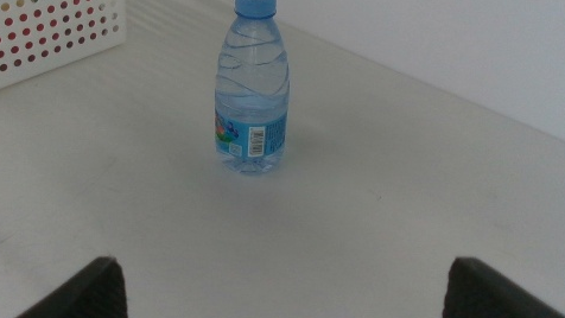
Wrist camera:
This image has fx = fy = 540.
In this picture, how far from the camera is pixel column 433, row 102?

60.5 centimeters

whether pixel column 513, row 315 is farther from the viewer than pixel column 192, row 159
(yes/no)

No

Pixel column 389, row 43 vs pixel column 26, row 113: is the first one nearer the camera? (yes/no)

No

